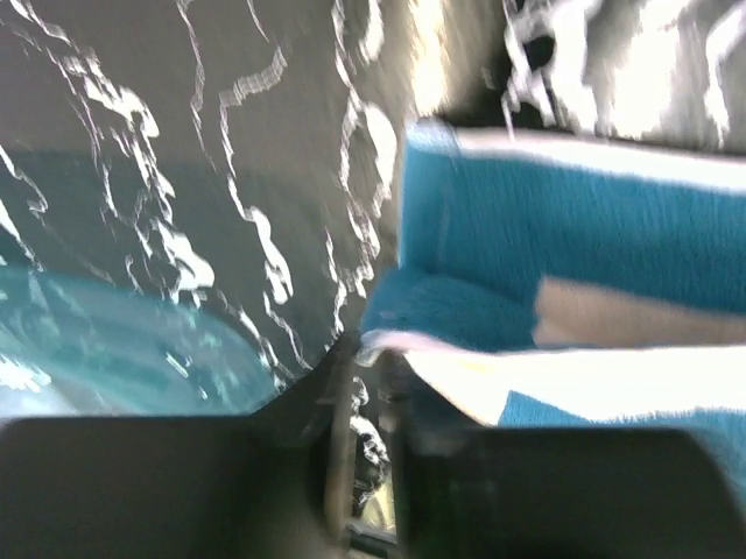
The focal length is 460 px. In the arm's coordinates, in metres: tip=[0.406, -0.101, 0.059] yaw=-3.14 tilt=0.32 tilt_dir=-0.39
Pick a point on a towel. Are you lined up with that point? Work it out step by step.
Towel: pixel (571, 264)
Where the gripper would land: (400, 266)
Offset right in the image ≈ 0.059 m
Offset up in the image ≈ 0.019 m
Image right, in the arm's axes = (cos(yaw), sin(yaw)) = (cos(-3.14), sin(-3.14)) = (-1.000, -0.002)
Image up, in the arm's axes = (-sin(yaw), cos(yaw)) = (0.002, -1.000)
Move = offset right × image right + offset up × image up = 0.059 × (-1.000, -0.002) + 0.019 × (0.002, -1.000) = (-0.059, -0.019) m
New position = tip + move = (0.406, -0.101) + (-0.059, -0.019) = (0.347, -0.120) m
Length of the move = √((-0.059)² + (-0.019)²) = 0.062 m
Lined up (within 0.02 m)? 0.062 ≥ 0.02, so no
